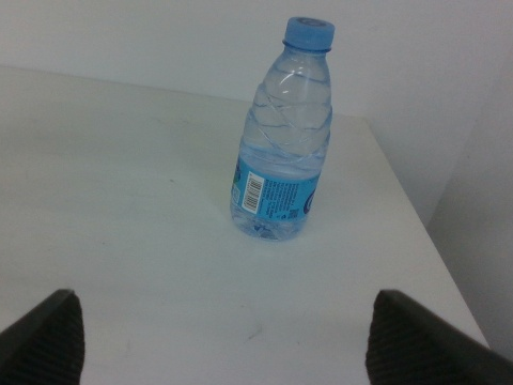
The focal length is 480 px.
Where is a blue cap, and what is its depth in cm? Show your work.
Position in the image: (309, 32)
Endpoints: (287, 29), (333, 39)
Size in the image = sqrt((333 - 287)**2 + (39 - 29)**2) = 47 px
Real size ~ 3.0 cm
Distance from the camera = focal length * real size / size in the image = 480 * 3.0 / 47 = 30.6 cm
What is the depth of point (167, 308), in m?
0.318
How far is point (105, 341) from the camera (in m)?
0.289
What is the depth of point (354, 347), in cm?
31.0
